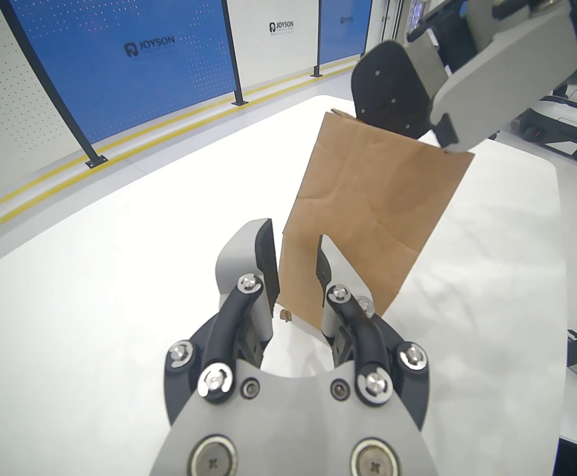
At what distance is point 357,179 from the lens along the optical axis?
12.5cm

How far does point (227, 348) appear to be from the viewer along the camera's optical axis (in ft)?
0.222

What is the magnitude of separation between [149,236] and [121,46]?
6.703 ft

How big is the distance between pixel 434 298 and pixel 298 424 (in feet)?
0.723

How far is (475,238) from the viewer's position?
26.9cm

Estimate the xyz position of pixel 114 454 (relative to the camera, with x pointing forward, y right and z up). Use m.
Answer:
(0.142, -0.134, -0.160)

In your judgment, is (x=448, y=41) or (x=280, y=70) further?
(x=280, y=70)

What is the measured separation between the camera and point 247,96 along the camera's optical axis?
2425mm

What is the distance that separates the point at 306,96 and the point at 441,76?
2890 millimetres

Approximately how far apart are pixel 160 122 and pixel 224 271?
96.87 inches

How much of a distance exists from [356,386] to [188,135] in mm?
2304

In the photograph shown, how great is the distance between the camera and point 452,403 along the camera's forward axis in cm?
16.1

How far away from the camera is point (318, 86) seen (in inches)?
108.42

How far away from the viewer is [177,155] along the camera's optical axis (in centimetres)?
168.9

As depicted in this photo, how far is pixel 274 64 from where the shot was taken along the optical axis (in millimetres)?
2434

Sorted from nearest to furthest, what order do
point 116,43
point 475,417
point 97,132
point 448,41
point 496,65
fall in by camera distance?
point 496,65 < point 448,41 < point 475,417 < point 116,43 < point 97,132

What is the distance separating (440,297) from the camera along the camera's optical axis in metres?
0.220

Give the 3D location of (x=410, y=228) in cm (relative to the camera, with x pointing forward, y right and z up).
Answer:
(12.1, 6.6, 0.6)

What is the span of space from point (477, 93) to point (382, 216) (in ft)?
0.225

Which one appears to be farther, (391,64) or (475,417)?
(475,417)

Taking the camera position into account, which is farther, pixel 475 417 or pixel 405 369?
pixel 475 417

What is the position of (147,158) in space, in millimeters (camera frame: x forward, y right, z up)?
(1667, -1165, 637)

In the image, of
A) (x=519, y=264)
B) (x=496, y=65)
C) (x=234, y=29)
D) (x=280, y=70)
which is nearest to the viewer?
(x=496, y=65)
